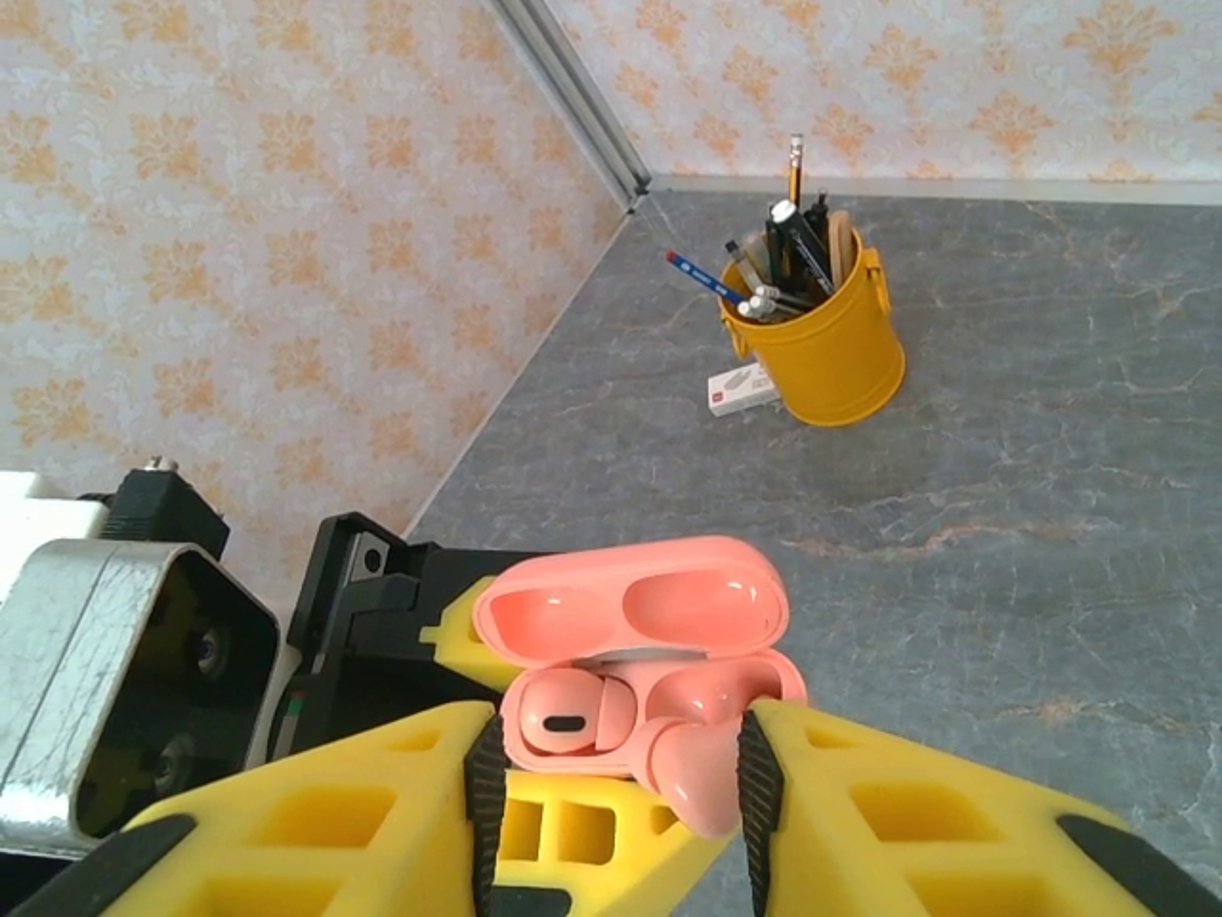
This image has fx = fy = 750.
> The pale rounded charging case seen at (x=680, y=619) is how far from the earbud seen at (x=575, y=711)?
26mm
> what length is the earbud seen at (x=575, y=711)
22mm
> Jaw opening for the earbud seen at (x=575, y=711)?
15mm
